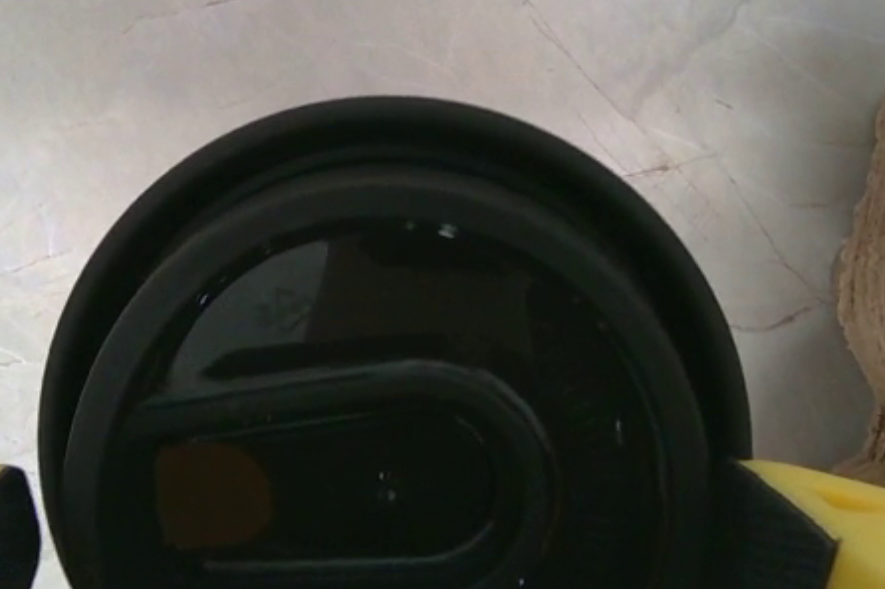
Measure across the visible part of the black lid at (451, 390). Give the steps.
True size ≈ 8.7 cm
Edge pixels: (44, 390), (743, 390)
Size in the image = 743 - 44 = 699 px
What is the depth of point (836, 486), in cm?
8.1
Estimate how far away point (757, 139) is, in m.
0.21
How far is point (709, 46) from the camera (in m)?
0.21
